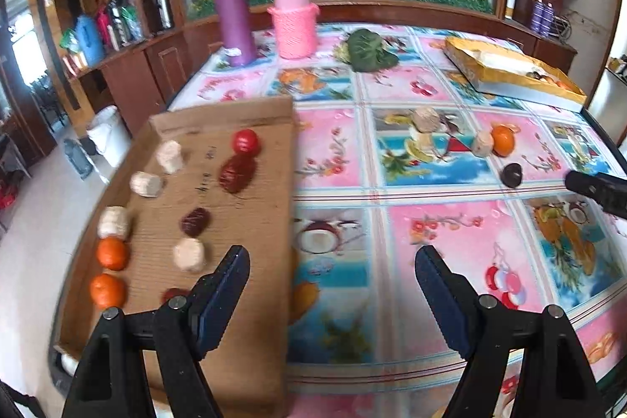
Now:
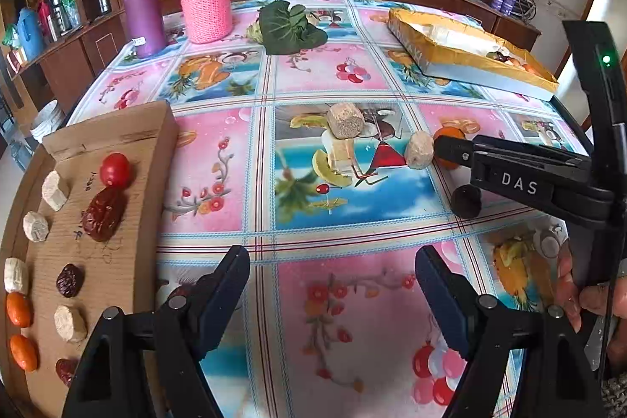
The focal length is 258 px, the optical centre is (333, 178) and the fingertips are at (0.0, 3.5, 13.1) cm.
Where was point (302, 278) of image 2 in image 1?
[406, 215]
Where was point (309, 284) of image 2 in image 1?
[412, 220]
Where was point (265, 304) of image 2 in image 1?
[381, 232]
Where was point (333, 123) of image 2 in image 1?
[418, 120]
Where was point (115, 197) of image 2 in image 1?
[246, 162]
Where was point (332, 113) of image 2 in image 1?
[417, 113]
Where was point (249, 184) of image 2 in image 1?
[361, 158]
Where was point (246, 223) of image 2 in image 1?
[363, 181]
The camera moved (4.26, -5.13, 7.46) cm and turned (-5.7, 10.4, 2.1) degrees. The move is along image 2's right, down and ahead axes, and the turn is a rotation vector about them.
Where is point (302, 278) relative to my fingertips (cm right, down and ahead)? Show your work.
Same point in image 1: (406, 215)
Lens distortion: small
Corrected for the turn = (406, 215) rotated by (5.7, -10.4, -2.1) degrees = (358, 186)
Shift in y = 186 - 278 = -92 px
Pixels from centre = 186 - 178 = 8 px
Depth = (focal length · move down - pixels from centre · move ahead) / shift = (258 · (-5.13) - 8 · 7.46) / (-92) = (-1323.54 - 59.68) / (-92) = -1383.22 / (-92) = 15.0 cm
Right of the camera ≈ -1.9 cm
Down from the camera ≈ 6.1 cm
Offset = (right, down, depth) - fingertips = (-1.9, 6.1, 15.0) - (0.0, 3.5, 13.1) = (-1.9, 2.6, 1.9) cm
Between the fingers? no
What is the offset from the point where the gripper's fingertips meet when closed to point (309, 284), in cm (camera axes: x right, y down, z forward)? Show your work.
Same point in image 1: (412, 220)
Lens distortion: small
Corrected for the turn = (412, 220) rotated by (5.7, -10.4, -2.1) degrees = (363, 191)
Shift in y = 191 - 284 = -93 px
Pixels from centre = 191 - 178 = 13 px
Depth = (focal length · move down - pixels from centre · move ahead) / shift = (258 · (-5.13) - 13 · 7.46) / (-93) = (-1323.54 - 96.98) / (-93) = -1420.52 / (-93) = 15.3 cm
Right of the camera ≈ -1.5 cm
Down from the camera ≈ 6.7 cm
Offset = (right, down, depth) - fingertips = (-1.5, 6.7, 15.3) - (0.0, 3.5, 13.1) = (-1.5, 3.2, 2.2) cm
Between the fingers? no
